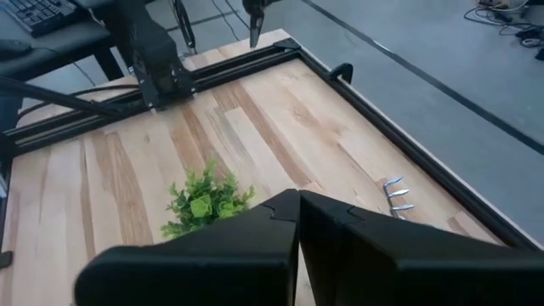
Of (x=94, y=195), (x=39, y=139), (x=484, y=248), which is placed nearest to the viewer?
(x=484, y=248)

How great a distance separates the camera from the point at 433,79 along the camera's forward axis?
2087mm

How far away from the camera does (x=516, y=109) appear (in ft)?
6.028

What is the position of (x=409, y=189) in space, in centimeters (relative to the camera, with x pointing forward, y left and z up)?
(49.9, -24.7, -6.2)

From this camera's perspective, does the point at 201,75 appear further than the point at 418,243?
Yes

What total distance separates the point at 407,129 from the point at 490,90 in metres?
0.789

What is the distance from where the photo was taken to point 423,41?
2.441 meters

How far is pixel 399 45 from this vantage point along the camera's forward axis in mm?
2421

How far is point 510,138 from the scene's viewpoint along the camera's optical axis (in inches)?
65.99

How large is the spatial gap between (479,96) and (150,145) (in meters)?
2.221

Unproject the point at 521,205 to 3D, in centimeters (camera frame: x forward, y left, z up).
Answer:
(138.7, -125.6, -25.6)

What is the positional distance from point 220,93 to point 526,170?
1.756m

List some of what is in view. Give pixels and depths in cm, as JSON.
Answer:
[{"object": "black frame rail", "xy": [373, 119], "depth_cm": 60.2}]

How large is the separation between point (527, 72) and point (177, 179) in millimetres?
2700

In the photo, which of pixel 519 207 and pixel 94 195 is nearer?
pixel 94 195

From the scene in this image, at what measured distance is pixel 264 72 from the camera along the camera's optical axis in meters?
0.754

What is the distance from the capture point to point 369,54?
7.691 ft

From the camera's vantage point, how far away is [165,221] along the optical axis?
0.483 metres
